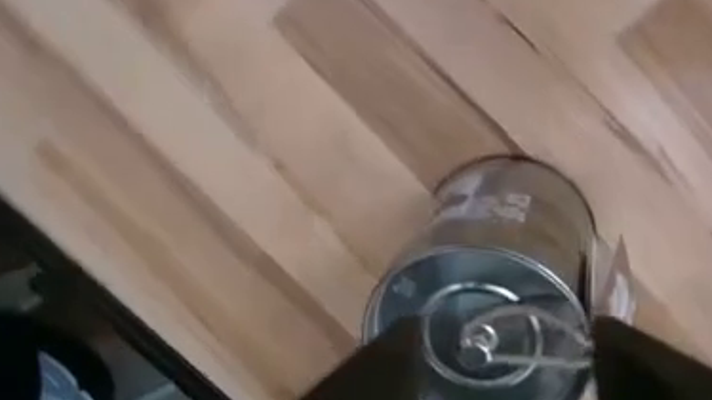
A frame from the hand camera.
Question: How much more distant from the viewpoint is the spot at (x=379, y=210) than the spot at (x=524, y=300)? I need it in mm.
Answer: 116 mm

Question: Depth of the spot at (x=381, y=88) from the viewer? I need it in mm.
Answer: 271 mm

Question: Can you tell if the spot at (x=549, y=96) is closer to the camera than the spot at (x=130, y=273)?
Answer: yep

